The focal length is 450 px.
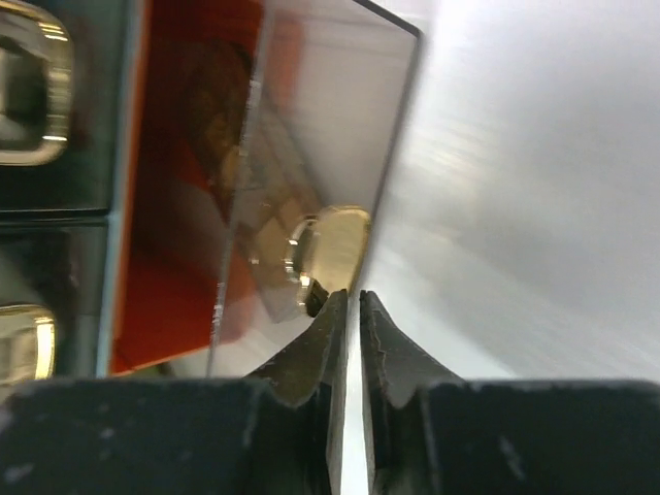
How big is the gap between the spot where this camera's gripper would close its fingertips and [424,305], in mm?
37

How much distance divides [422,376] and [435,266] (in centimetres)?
9.4

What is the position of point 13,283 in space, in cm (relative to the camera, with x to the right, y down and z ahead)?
(-9.8, 1.1, 14.4)

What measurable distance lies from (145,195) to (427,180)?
205mm

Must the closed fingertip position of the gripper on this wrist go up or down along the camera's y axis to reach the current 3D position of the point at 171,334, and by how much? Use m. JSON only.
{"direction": "down", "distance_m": 0.026}

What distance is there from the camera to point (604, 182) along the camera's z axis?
0.13m

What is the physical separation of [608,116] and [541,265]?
49 millimetres

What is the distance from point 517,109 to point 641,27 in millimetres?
39

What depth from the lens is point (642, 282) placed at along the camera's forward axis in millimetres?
122

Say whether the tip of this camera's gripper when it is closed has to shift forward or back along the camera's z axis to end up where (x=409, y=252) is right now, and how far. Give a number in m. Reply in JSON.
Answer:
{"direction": "forward", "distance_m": 0.024}

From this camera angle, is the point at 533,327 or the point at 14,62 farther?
the point at 533,327

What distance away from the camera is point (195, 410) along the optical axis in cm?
3.3

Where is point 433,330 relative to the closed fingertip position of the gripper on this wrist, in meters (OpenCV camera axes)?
(0.032, 0.015, 0.020)

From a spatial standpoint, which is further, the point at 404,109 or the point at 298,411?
the point at 404,109

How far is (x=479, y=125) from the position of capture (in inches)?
5.93

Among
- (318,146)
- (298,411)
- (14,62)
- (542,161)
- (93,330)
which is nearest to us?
(298,411)

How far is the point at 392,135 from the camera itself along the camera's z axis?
0.17 meters

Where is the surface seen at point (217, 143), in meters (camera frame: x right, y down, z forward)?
(-0.059, -0.054, 0.238)

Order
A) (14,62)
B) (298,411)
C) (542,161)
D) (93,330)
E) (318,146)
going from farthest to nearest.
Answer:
1. (318,146)
2. (93,330)
3. (542,161)
4. (14,62)
5. (298,411)

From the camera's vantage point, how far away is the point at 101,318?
169 mm

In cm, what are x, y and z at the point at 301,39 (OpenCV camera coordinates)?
(-1.2, -9.2, 19.9)

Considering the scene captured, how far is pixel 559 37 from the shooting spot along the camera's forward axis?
0.13 meters

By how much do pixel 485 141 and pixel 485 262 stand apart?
0.137 ft

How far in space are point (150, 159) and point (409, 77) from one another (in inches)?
7.38

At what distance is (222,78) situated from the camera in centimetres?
22.8

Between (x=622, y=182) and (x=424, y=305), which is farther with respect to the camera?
(x=424, y=305)

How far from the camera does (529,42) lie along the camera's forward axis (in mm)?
137
